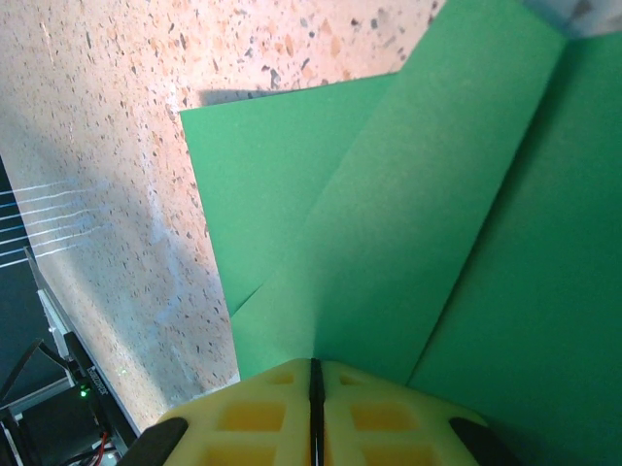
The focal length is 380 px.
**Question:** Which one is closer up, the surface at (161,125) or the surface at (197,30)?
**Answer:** surface at (197,30)

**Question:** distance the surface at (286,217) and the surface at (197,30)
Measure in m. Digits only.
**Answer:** 0.050

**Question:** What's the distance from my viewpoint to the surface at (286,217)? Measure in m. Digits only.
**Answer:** 0.084

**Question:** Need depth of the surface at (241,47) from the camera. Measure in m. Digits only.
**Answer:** 0.080

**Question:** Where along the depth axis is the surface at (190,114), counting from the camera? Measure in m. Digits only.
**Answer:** 0.098

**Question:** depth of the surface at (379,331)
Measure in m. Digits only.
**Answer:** 0.075

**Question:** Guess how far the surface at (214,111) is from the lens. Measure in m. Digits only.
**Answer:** 0.090

